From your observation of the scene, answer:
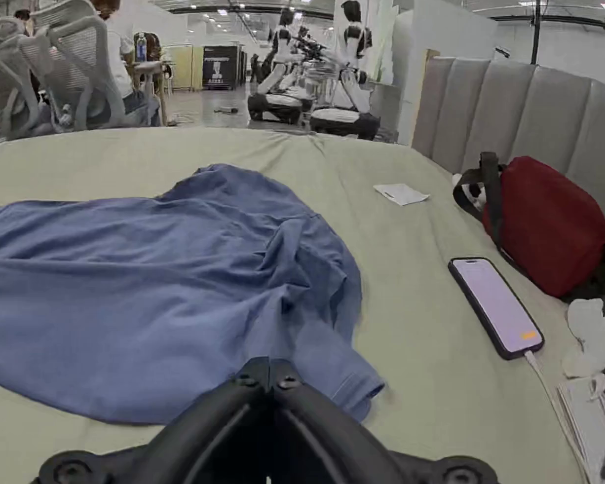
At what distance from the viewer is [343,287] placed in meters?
0.27

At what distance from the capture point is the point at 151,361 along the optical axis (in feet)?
0.58

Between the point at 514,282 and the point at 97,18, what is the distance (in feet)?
4.68

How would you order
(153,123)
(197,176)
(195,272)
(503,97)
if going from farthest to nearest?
(153,123), (503,97), (197,176), (195,272)

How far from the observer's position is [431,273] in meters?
0.34

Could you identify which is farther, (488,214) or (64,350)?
(488,214)

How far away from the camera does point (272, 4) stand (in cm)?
523.1

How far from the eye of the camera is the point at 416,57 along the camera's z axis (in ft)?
7.60

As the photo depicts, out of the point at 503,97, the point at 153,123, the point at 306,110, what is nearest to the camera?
the point at 503,97

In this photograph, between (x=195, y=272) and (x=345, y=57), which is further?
(x=345, y=57)

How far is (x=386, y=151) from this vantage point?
0.82m

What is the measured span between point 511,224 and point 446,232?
0.382 ft

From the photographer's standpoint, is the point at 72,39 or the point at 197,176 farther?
the point at 72,39

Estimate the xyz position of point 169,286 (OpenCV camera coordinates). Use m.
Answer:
(-0.127, 0.043, 0.246)

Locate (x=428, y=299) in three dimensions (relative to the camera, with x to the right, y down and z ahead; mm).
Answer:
(144, 64, 296)

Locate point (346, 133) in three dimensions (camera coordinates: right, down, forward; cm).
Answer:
(45.4, -108.0, 268.3)

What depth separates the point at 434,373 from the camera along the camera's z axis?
0.708 ft

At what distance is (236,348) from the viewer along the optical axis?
19.9 cm

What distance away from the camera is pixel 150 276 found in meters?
0.25

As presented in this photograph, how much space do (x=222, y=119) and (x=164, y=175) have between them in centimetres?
344.9

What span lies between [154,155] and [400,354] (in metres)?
0.62

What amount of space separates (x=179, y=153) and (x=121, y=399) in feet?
1.87

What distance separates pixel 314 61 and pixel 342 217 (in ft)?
10.41
